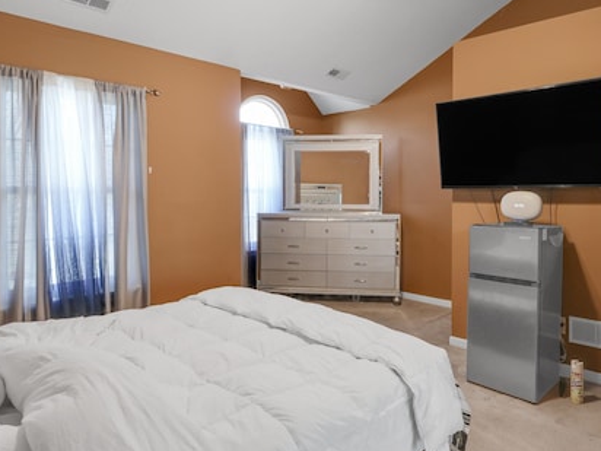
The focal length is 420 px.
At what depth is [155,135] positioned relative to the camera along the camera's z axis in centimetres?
365

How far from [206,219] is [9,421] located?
9.27 ft

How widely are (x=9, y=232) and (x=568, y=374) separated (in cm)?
388

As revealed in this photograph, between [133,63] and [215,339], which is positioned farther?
[133,63]

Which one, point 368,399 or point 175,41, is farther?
point 175,41

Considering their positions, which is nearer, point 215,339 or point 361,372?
point 361,372

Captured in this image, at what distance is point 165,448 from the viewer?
3.29 feet

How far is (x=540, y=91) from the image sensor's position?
2.62m

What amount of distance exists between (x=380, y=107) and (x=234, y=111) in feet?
6.72

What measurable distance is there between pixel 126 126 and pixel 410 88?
3.17 metres

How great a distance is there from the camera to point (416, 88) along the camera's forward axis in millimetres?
4798

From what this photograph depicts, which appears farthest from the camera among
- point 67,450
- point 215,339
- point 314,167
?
point 314,167

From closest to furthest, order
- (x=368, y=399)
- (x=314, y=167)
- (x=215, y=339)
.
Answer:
(x=368, y=399)
(x=215, y=339)
(x=314, y=167)

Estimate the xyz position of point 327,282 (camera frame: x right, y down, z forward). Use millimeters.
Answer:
(331, 644, 4958)

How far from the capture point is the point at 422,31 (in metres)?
4.00

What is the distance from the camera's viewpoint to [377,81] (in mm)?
4722

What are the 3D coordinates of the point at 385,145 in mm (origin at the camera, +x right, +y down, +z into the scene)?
(1095, -1028, 5235)

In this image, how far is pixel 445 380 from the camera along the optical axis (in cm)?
170

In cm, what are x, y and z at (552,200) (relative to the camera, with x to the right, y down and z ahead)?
(181, -18, 290)

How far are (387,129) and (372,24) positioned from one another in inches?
63.6

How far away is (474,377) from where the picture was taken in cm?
283

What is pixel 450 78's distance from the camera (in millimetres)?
4453

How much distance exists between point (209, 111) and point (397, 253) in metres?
2.53
